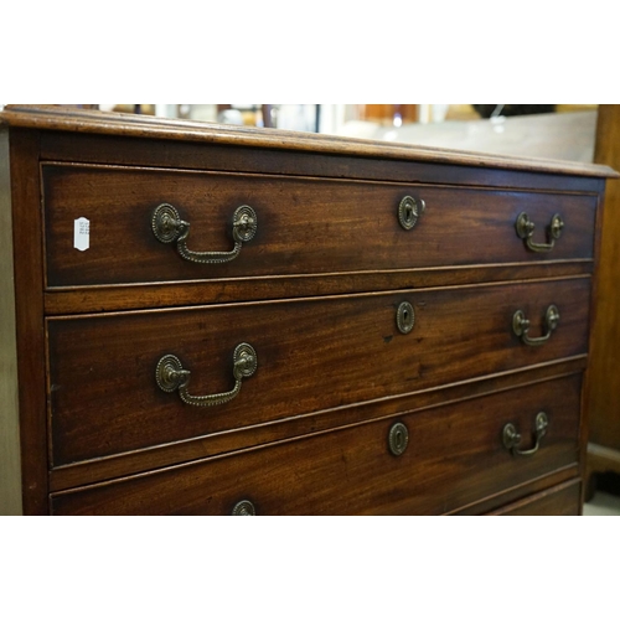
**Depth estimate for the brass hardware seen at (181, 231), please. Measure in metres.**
Along the camera's viewing axis, the brass hardware seen at (181, 231) is 1.123m out.

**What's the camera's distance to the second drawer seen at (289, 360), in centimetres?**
The distance between the lens and the second drawer seen at (289, 360) is 123.8cm.

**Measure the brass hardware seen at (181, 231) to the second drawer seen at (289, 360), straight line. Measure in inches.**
The actual distance between the brass hardware seen at (181, 231) and the second drawer seen at (289, 360) is close to 8.6in.

